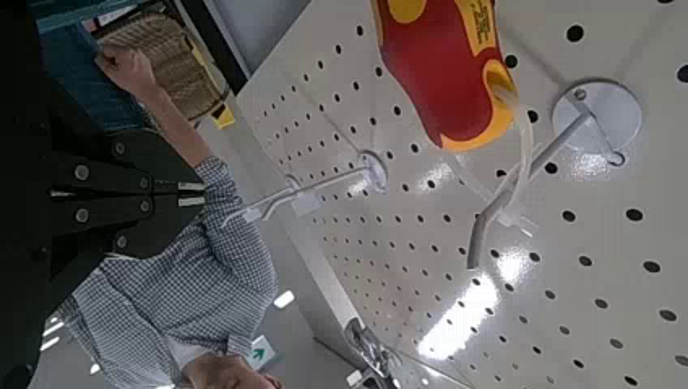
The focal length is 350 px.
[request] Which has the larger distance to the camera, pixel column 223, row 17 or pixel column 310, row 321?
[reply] pixel column 310, row 321
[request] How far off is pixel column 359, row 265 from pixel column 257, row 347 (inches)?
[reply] 111.3 inches
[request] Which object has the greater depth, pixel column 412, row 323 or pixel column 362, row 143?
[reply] pixel column 412, row 323
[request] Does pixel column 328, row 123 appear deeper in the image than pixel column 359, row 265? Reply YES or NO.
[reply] NO
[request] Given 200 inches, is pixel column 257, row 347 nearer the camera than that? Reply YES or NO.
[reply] YES
